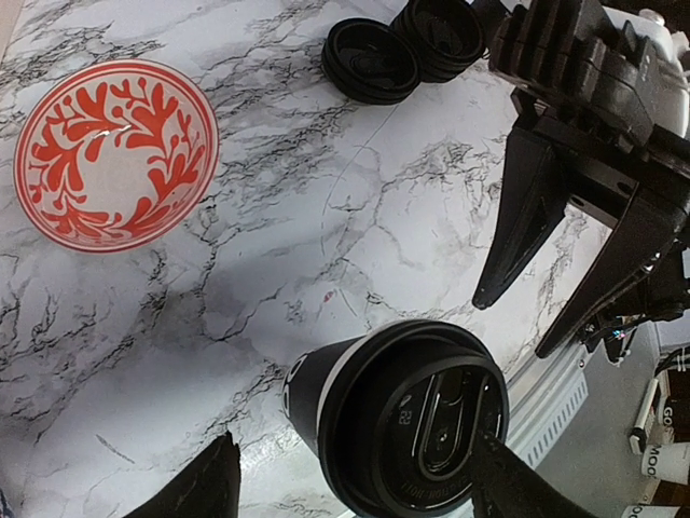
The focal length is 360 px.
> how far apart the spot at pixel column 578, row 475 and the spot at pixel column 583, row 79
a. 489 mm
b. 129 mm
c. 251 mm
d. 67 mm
a
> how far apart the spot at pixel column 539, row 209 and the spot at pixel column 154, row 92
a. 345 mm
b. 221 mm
b
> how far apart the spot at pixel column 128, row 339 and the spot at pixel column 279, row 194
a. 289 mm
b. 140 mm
b
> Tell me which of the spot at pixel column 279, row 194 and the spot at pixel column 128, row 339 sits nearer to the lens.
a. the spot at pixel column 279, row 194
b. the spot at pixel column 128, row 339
b
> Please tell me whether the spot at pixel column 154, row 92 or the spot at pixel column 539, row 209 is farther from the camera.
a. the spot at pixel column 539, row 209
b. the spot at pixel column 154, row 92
b
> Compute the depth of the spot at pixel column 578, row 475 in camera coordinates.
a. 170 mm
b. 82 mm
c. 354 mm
c
